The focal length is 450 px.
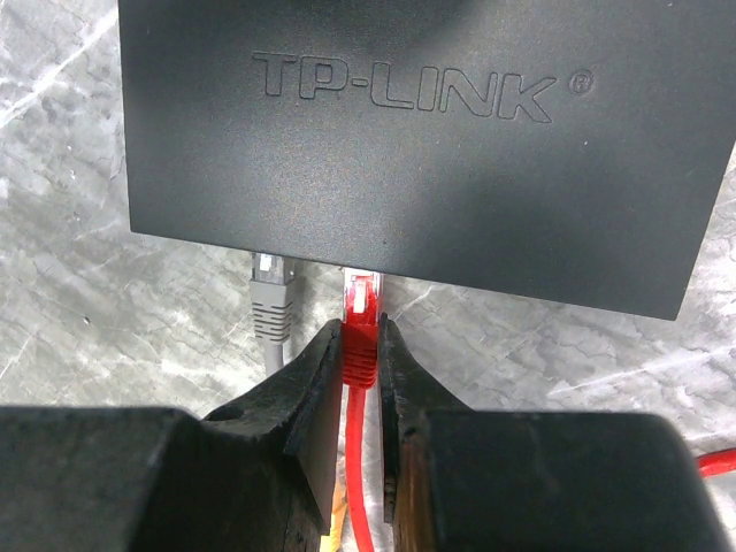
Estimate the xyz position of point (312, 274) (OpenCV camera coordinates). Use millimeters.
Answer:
(-23, 0, 160)

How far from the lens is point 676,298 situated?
12.0cm

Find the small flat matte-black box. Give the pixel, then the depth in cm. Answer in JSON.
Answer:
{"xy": [415, 148], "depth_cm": 12.3}

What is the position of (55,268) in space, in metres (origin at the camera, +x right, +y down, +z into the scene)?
(-0.132, -0.002, 0.184)

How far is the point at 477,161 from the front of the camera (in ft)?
0.397

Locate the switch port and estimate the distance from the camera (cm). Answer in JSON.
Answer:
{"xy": [363, 263], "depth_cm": 13.1}

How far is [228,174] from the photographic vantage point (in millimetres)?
133

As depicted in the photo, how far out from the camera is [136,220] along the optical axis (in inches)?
5.58

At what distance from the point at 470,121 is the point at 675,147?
0.052m

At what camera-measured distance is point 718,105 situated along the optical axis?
0.109 m

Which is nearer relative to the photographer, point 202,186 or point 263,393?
point 263,393

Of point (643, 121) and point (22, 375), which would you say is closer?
point (643, 121)

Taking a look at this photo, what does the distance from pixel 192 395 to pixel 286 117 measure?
0.123 metres

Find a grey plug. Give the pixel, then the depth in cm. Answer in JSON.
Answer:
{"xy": [268, 293], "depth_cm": 14.7}

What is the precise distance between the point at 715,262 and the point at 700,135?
0.042 m

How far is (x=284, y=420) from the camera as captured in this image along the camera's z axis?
69mm

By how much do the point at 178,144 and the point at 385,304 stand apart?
0.082 meters

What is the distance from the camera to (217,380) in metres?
0.182

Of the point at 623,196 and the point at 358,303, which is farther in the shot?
the point at 358,303

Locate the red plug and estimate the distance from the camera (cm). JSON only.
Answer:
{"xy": [362, 308], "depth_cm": 14.1}

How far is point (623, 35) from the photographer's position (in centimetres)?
10.8
